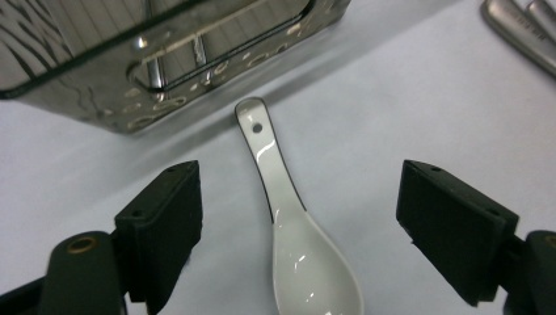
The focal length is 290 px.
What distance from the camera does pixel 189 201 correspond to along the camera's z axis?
0.086 metres

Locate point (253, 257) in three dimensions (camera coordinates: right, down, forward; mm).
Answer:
(-14, 56, 158)

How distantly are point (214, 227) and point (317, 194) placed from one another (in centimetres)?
6.1

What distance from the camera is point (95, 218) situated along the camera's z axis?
15.6 centimetres

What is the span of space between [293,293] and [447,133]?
0.129 meters

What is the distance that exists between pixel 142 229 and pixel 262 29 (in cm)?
13.9

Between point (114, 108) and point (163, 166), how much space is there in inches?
1.86

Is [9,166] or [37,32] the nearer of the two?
[37,32]

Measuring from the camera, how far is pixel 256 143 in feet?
0.511

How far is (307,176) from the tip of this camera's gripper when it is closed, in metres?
0.050

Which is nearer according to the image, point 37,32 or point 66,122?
point 37,32

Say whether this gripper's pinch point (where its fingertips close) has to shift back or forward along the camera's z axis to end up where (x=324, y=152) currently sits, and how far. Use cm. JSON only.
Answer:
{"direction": "forward", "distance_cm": 5.1}

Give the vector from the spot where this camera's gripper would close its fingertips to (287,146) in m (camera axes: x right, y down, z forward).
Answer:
(-0.004, -0.014, 0.050)

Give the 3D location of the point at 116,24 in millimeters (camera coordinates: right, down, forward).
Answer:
(-94, -77, 164)

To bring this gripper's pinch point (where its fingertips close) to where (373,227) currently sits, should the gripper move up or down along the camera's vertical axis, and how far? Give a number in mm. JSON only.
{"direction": "down", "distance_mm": 32}

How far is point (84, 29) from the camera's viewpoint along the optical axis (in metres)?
0.163

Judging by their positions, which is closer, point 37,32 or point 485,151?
point 37,32

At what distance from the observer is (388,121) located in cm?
16.7

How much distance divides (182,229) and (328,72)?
0.125 m

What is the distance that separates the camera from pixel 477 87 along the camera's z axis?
6.70 inches

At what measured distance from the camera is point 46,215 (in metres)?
0.155

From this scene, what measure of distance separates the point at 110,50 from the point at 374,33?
0.473ft

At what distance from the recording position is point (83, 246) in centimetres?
6.2

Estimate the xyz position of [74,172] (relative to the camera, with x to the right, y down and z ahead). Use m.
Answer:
(-0.114, 0.008, 0.158)

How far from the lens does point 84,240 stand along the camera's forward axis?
0.211 ft
